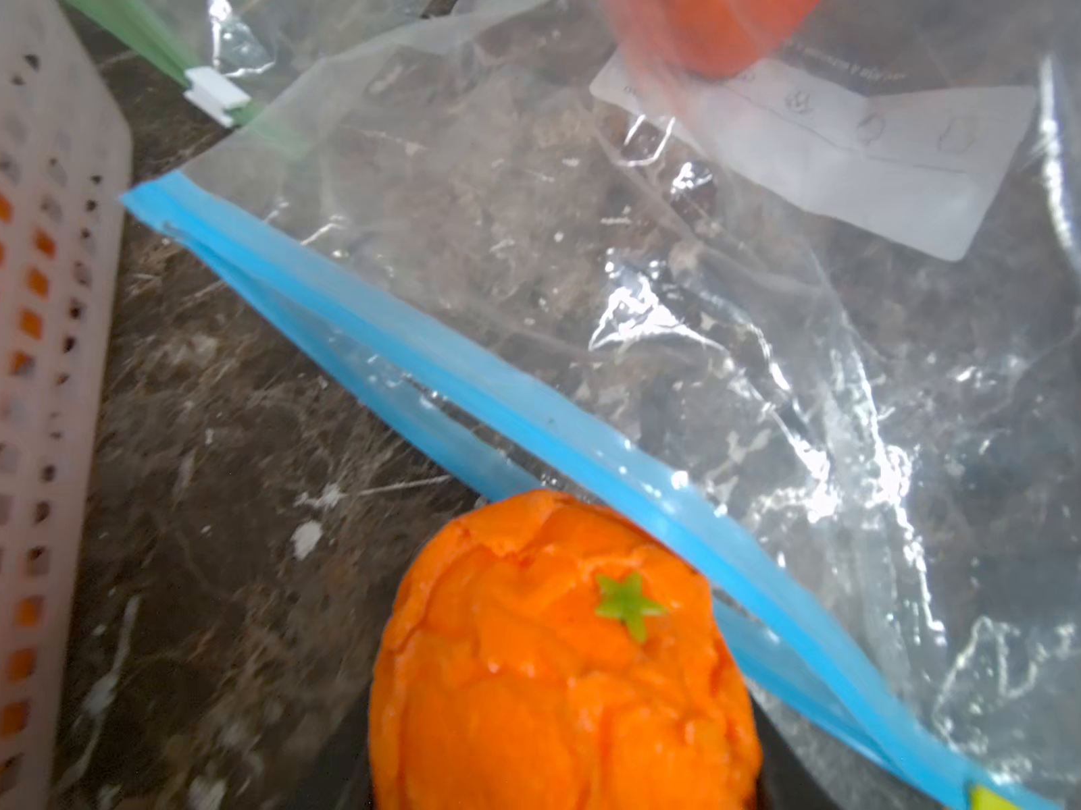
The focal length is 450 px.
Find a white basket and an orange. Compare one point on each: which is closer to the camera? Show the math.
White basket: pixel (17, 130), depth ~ 10.7 cm
Orange: pixel (531, 710), depth ~ 5.8 cm
Depths: 5.8 < 10.7
Closer to the camera: orange
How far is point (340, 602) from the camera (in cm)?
12.8
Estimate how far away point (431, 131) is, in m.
0.168
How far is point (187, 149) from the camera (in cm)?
16.6
